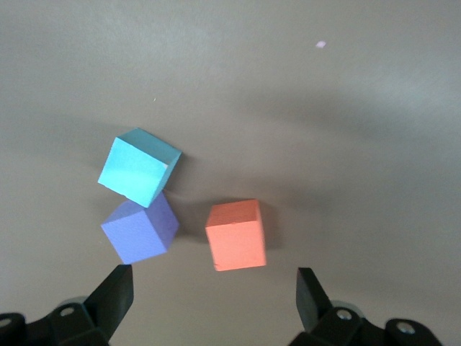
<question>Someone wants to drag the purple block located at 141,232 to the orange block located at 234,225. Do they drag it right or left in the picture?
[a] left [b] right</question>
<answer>[b] right</answer>
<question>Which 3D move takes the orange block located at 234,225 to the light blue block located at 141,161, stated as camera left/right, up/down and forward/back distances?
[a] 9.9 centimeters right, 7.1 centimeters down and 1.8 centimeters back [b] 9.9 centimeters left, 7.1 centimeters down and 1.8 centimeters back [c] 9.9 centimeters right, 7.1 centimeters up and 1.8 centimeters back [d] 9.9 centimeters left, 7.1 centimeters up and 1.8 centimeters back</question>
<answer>[d] 9.9 centimeters left, 7.1 centimeters up and 1.8 centimeters back</answer>
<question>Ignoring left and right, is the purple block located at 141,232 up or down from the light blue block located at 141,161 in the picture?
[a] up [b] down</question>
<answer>[b] down</answer>
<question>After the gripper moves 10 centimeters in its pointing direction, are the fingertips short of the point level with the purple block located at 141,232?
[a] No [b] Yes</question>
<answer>[b] Yes</answer>
